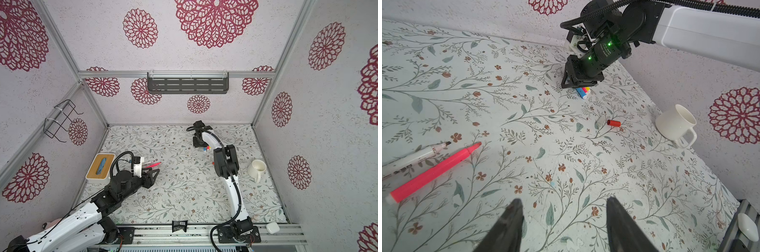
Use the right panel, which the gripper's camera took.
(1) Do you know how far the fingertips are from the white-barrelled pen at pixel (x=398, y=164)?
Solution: 25.6 centimeters
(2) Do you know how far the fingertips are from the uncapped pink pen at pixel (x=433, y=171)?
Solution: 23.4 centimeters
